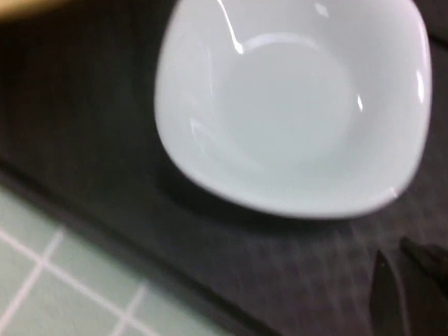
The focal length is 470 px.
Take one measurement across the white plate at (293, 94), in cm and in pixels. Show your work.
True span ~ 12.7 cm
Opposite edges: (157, 74), (430, 104)
Apparent span = sqrt((430 - 157)**2 + (104 - 74)**2) = 275 px
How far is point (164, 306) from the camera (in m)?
0.219
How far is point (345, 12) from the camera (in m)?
0.239
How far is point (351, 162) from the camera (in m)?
0.224
